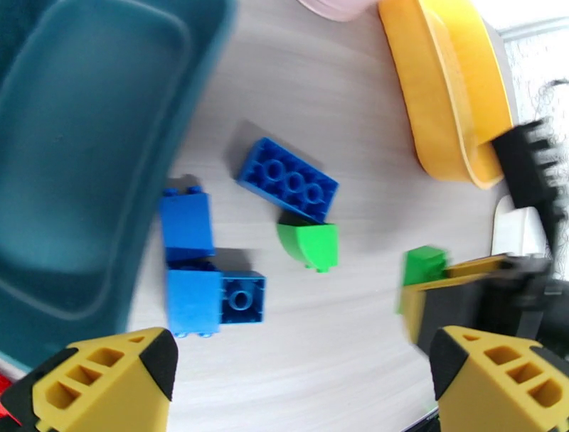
does moving the yellow tray at pixel 451,29 to the blue brick at pixel 273,173 mean bringing it closer to the camera or farther from the camera?

closer

Which way along the image's horizontal axis does the dark teal plastic tray at pixel 103,77 need to go to meet the yellow tray at pixel 451,29? Reply with left or right.

right

Please state whether the blue brick at pixel 273,173 is down or up from the yellow tray at pixel 451,29 in the image frame.

down

Does the width of the blue brick at pixel 273,173 fall short of 2.3 cm? (yes/no)

No

Which way along the image's horizontal axis does the blue brick at pixel 273,173 need to go to meet the dark teal plastic tray at pixel 103,77? Reply with left or right.

left

To drag the blue brick at pixel 273,173 across to the dark teal plastic tray at pixel 103,77, does it go up or down in the image?

up

Does the dark teal plastic tray at pixel 103,77 lie closer to the camera than the yellow tray at pixel 451,29, or farther from it?

closer

